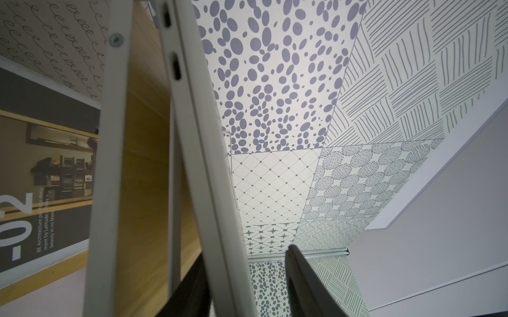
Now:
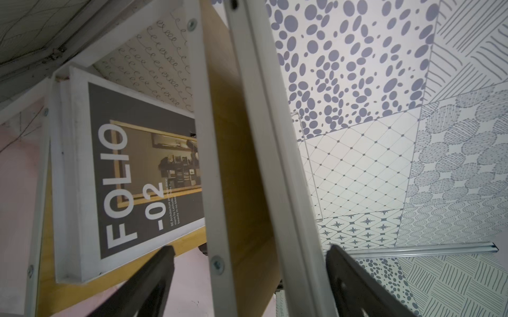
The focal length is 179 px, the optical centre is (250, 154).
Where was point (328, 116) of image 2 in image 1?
[255, 138]
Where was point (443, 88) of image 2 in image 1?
[336, 138]
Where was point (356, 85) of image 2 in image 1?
[282, 119]
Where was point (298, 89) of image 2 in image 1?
[234, 108]
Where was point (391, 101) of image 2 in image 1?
[304, 138]
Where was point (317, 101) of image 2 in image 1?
[248, 123]
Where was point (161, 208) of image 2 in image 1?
[23, 229]
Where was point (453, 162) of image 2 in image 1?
[334, 192]
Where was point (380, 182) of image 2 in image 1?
[287, 200]
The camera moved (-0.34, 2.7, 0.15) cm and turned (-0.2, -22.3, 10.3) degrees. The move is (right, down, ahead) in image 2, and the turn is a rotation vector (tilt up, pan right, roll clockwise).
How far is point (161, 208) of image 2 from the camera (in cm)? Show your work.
In image 1: (23, 229)
Lens distortion: small
With the camera's turn undone = (23, 229) rotated by (0.2, 22.3, -10.3) degrees = (160, 231)
Parallax in y = 231 − 208 = 23 px
Pixels from centre = 231 − 154 = 77 px
Depth = (focal length × move down − pixels from centre × move ahead) / parallax = (179 × 2.7 − 77 × 0.15) / 23 = (483.3 − 11.55) / 23 = 471.75 / 23 = 20.5 cm
